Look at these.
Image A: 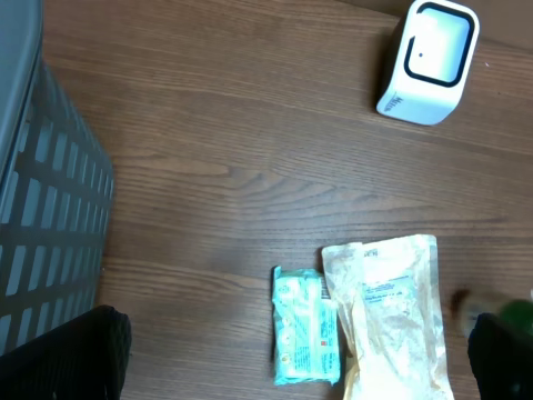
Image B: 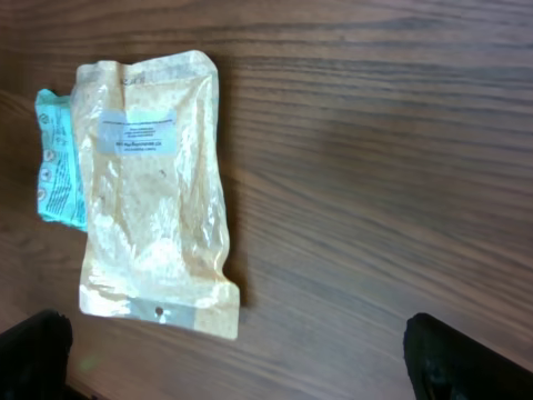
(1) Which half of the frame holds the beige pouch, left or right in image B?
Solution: Left.
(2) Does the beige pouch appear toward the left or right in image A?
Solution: Right.
